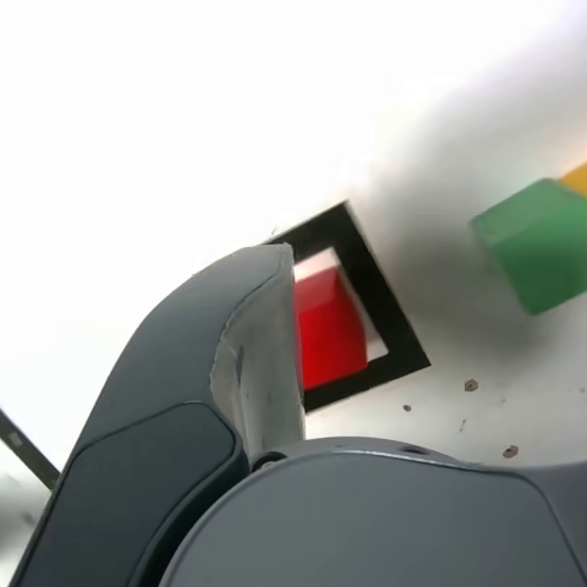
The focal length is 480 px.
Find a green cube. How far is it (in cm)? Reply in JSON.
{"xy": [542, 235], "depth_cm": 19.3}
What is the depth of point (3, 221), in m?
0.262
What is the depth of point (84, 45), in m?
0.219
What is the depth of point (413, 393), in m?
0.278
